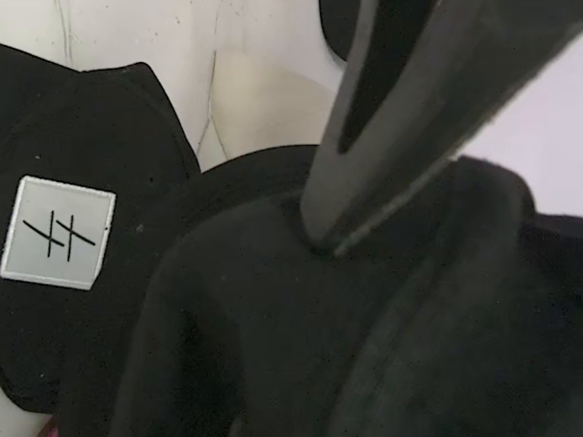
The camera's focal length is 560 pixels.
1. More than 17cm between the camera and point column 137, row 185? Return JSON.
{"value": true}
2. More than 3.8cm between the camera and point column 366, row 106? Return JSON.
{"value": true}
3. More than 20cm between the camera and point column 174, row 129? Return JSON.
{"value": true}
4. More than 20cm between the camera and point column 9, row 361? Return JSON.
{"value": true}
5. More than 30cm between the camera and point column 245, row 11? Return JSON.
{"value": true}
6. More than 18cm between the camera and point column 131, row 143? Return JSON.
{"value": true}
